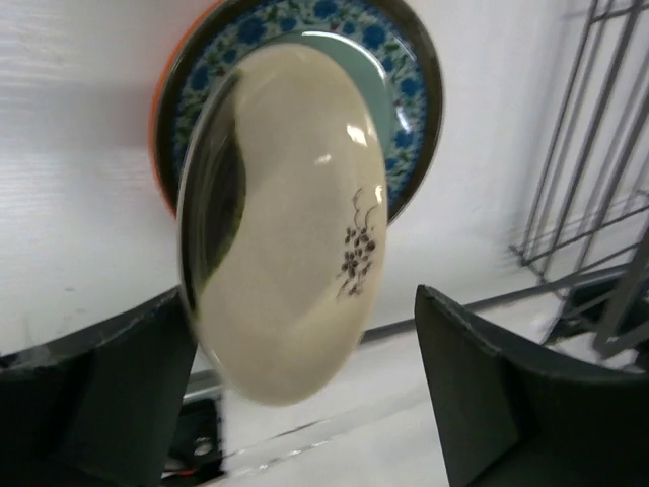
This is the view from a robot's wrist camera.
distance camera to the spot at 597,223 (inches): 15
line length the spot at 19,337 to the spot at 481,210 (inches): 12
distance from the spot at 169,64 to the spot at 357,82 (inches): 3
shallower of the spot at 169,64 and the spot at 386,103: spot at 169,64
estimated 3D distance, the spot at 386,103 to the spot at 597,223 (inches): 12
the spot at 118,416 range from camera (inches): 4
